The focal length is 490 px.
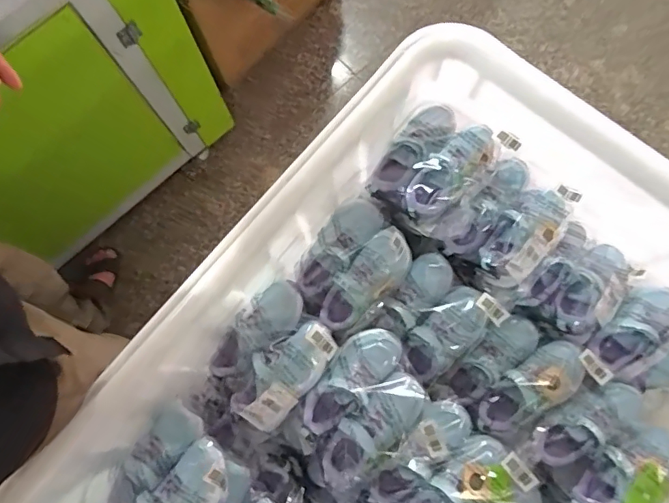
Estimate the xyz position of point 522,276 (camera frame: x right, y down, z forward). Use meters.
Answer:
(0.290, 0.038, 0.757)

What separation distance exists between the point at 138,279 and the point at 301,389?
2.474 feet

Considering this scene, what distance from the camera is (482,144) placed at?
770 millimetres

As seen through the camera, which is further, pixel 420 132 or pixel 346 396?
pixel 420 132

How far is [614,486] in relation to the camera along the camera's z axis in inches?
26.71

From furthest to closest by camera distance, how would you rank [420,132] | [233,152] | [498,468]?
1. [233,152]
2. [420,132]
3. [498,468]

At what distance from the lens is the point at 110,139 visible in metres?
1.003

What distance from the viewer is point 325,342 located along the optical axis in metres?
0.721

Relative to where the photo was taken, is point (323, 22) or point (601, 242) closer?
point (601, 242)

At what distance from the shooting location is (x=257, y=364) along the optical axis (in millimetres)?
731

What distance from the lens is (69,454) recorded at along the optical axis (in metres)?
0.642

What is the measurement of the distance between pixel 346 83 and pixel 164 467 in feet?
3.599

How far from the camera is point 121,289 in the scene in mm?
1289

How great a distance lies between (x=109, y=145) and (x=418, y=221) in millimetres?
658

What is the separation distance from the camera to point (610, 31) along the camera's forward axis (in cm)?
141.5

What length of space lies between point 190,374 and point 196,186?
2.361 feet

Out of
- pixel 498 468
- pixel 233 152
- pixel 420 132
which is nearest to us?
pixel 498 468

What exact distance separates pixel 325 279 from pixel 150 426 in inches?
13.54

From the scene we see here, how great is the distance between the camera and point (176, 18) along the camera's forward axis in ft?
3.042

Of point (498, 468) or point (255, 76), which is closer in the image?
point (498, 468)

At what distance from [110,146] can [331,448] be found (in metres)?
0.737

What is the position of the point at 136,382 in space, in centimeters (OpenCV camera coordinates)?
(-27.6, 18.3, 68.6)

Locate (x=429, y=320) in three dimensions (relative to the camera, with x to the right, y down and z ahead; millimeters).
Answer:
(145, 105, 752)
